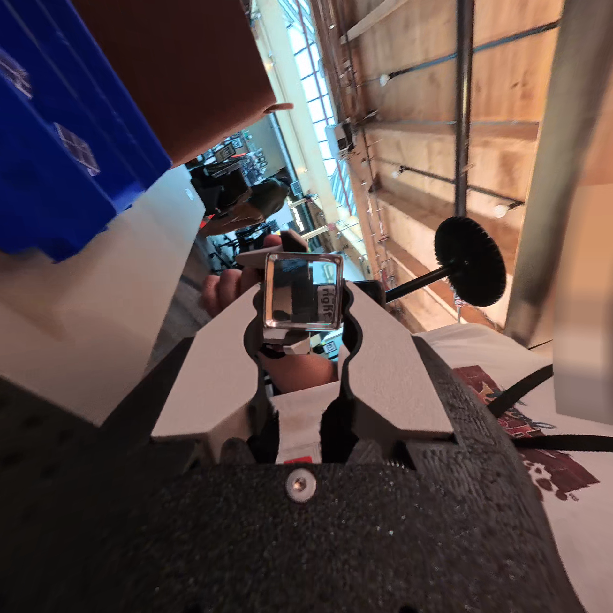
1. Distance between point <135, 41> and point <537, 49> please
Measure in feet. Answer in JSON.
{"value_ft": 9.5}
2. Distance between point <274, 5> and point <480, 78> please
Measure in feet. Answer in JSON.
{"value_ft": 14.0}
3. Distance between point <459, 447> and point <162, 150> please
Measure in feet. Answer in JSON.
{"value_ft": 1.4}
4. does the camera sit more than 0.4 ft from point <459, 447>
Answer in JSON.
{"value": false}
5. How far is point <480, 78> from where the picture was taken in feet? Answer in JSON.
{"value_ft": 7.9}
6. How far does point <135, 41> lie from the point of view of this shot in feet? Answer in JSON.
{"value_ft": 1.1}
